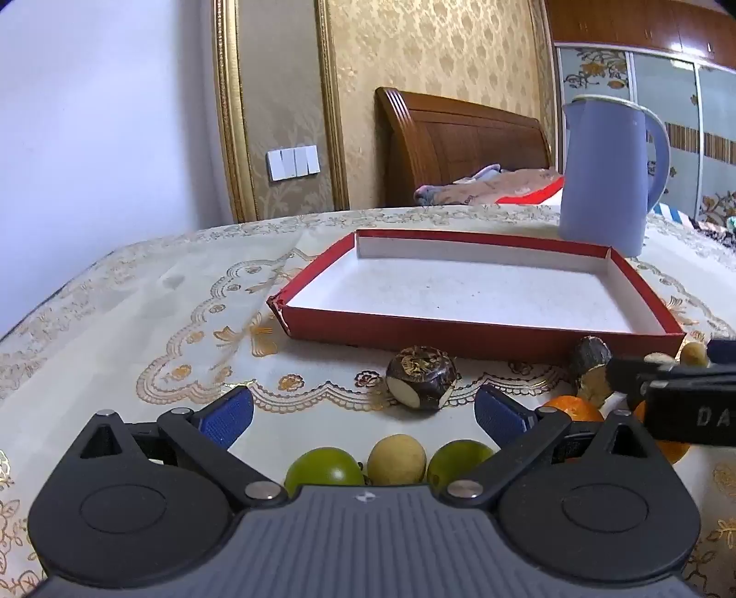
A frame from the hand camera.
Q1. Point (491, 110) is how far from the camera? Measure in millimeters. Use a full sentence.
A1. Point (491, 110) appears at a camera distance of 1605 millimetres.

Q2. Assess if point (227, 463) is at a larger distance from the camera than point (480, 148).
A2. no

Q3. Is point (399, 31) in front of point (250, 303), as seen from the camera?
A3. no

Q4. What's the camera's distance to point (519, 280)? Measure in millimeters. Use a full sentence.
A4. Point (519, 280) lies at roughly 334 millimetres from the camera.

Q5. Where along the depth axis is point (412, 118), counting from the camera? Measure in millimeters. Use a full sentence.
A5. From the lens, point (412, 118) is about 1187 millimetres away.

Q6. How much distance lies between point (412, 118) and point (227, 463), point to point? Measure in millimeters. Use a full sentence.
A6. The segment joining point (412, 118) and point (227, 463) has a length of 1371 millimetres.

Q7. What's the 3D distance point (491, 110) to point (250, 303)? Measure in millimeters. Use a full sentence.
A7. A string stretched from point (491, 110) to point (250, 303) would measure 1862 millimetres.

